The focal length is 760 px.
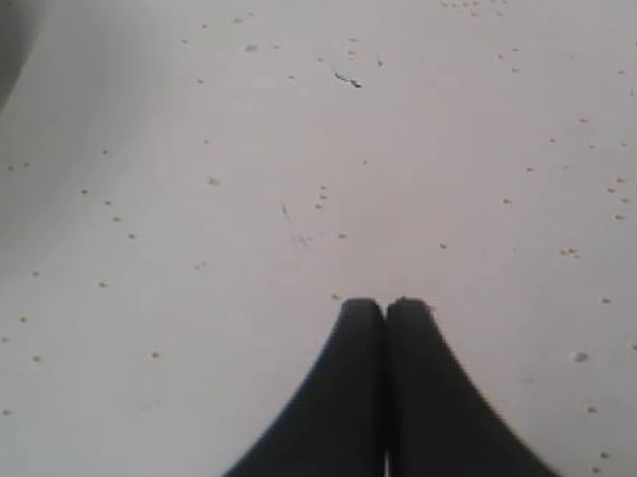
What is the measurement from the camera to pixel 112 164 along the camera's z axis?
0.306m

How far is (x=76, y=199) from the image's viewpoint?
297 mm

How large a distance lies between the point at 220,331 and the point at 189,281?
0.023m

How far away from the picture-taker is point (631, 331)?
0.240 metres

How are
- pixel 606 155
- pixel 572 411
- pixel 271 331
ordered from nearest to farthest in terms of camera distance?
pixel 572 411 < pixel 271 331 < pixel 606 155

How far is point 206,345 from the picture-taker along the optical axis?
256 mm

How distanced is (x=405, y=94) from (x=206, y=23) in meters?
0.104

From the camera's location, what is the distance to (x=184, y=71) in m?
0.332

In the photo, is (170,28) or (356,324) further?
(170,28)

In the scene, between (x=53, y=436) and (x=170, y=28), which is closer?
(x=53, y=436)

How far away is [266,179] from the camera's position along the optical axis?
0.292 meters

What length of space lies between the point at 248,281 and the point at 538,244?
10.1 cm

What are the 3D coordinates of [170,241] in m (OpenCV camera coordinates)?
(-0.053, 0.001, 0.281)

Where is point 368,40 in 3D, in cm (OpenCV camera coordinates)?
(2.2, -8.8, 33.0)

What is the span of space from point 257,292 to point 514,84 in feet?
0.449

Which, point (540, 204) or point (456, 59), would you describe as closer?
point (540, 204)

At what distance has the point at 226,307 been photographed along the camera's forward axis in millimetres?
263

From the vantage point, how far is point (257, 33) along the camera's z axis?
0.341 metres

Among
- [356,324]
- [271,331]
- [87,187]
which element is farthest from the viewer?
[87,187]

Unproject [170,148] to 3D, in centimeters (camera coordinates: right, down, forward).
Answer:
(-5.9, -3.6, 30.7)

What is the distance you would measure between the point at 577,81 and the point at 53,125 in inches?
8.55

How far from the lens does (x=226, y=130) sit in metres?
0.309

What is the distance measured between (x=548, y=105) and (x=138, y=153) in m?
0.165
